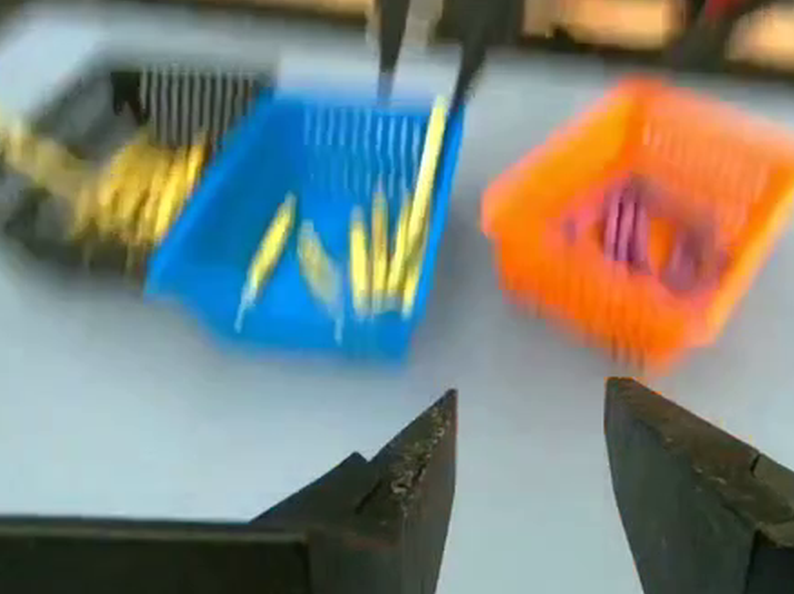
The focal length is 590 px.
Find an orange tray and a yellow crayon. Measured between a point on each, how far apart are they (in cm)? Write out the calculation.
Orange tray: at (726, 162), depth ≈ 32.9 cm
Yellow crayon: at (280, 227), depth ≈ 32.3 cm
Difference in the image plane ≈ 25.2 cm
Depth difference = 32.9 - 32.3 = 0.6 cm
Total distance = sqrt(difference in the image plane^2 + depth difference^2) = sqrt(25.2^2 + 0.6^2) = 25.2 cm
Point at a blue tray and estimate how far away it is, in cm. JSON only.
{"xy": [323, 145], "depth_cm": 33.8}
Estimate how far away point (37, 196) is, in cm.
30.1
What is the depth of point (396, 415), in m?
0.261
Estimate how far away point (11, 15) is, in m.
0.475
